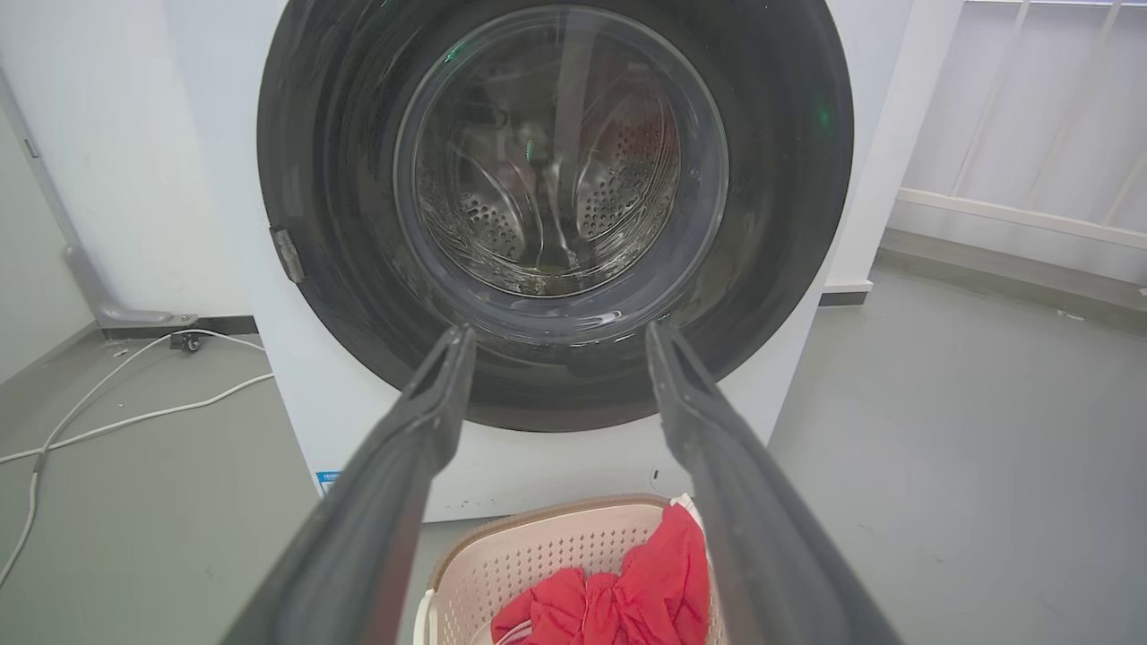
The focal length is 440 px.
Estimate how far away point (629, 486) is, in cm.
62.6
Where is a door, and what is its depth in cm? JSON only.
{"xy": [340, 223], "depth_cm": 37.7}
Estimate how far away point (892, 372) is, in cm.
99.0
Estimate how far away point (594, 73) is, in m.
0.386
